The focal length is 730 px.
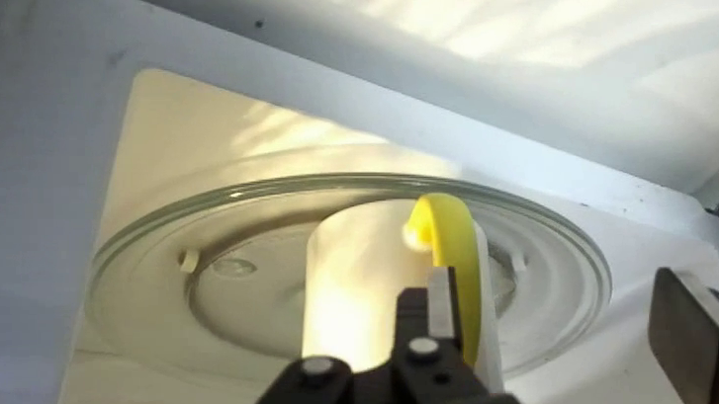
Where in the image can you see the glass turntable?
[147, 290]

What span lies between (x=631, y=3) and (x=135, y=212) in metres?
0.211

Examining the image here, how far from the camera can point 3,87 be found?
0.682 ft

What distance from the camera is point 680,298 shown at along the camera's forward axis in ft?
0.479

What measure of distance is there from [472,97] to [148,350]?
223mm

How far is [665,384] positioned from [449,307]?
299 mm

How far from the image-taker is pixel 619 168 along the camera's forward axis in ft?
1.158

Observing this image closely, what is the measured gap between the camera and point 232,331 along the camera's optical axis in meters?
0.393

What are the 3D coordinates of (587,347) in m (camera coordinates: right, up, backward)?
(0.141, -0.090, -0.431)

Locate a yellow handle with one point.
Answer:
(458, 252)

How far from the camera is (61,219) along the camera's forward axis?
0.196 metres

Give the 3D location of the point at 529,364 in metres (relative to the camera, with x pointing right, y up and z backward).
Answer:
(0.105, -0.101, -0.434)

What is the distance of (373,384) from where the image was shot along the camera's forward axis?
0.121 metres

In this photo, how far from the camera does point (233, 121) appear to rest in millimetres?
259

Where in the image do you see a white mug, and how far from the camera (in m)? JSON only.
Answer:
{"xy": [354, 267], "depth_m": 0.277}

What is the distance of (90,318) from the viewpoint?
0.356m

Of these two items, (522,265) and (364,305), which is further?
(522,265)

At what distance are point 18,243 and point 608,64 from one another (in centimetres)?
22.7

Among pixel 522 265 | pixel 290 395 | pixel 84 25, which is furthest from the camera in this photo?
pixel 522 265

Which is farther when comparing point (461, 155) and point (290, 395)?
point (461, 155)
